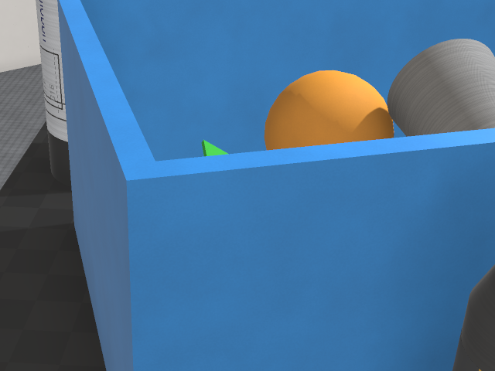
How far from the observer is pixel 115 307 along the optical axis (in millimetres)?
333

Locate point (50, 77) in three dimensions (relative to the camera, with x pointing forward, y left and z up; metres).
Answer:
(0.568, 0.150, 0.082)

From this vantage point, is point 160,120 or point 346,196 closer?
point 346,196

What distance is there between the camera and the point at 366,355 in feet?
1.084

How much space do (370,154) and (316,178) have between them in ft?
0.074

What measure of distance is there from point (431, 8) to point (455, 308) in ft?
0.926

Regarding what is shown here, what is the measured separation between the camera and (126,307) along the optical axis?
0.293 metres

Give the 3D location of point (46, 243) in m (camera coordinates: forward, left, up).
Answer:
(0.527, 0.142, -0.041)

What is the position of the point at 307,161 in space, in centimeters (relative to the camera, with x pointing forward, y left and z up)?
(27.3, -2.2, 0.9)

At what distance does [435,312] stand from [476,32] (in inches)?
11.99

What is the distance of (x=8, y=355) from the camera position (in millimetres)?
424

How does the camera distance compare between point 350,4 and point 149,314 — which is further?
point 350,4

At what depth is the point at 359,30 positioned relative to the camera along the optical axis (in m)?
0.535

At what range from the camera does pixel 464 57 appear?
0.410 meters

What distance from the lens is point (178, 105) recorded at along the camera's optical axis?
51.9 centimetres

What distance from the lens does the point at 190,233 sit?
272mm

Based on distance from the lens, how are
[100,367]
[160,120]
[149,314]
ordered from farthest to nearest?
[160,120], [100,367], [149,314]

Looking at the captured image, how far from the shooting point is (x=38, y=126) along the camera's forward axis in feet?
8.575

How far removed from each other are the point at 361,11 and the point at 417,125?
0.146m

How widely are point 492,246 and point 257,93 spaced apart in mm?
250

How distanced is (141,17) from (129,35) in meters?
0.014

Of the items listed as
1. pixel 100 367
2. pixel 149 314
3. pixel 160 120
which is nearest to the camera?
pixel 149 314
